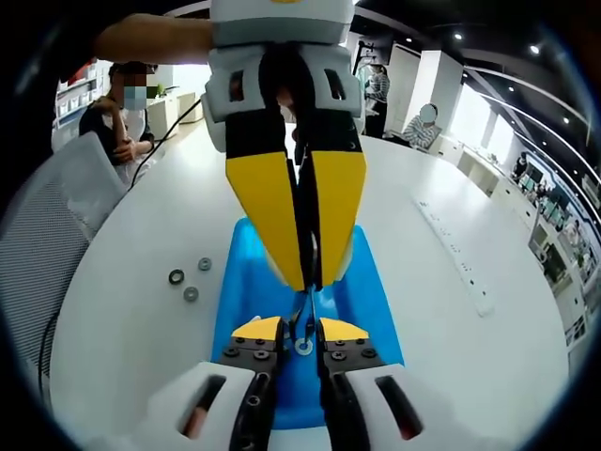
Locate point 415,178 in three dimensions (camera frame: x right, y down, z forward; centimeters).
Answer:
(31.3, -13.9, 47.1)

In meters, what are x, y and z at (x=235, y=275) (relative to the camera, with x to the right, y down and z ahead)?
(-0.053, 0.037, 0.148)

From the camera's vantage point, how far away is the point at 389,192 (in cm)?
38.0

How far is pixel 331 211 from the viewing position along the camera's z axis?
0.066m

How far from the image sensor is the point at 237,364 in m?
0.062

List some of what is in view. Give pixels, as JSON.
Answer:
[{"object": "thin metal tweezers", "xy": [311, 306]}]

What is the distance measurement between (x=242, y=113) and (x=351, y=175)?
0.048 metres

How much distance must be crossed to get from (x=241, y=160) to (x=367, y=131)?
97.31 inches

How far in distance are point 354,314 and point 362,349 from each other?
0.102 m

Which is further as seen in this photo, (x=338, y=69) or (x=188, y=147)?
(x=188, y=147)

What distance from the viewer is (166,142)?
7.867 feet

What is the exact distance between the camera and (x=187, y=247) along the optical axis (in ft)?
0.677

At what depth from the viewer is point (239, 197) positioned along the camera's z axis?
62 mm

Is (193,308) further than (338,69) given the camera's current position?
Yes

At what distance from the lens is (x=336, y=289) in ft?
0.637

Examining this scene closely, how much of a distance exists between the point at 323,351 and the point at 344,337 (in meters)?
0.015

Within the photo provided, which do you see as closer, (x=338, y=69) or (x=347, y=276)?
(x=338, y=69)

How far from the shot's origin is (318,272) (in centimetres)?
6.8
